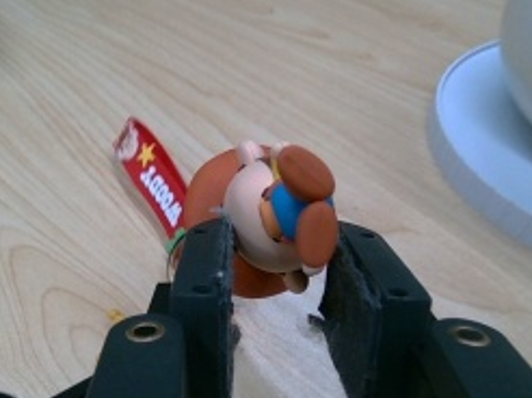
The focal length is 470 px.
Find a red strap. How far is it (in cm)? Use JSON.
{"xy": [152, 180], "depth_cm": 20.2}
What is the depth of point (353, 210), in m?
0.203
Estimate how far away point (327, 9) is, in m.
0.321
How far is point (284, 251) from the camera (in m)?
0.097
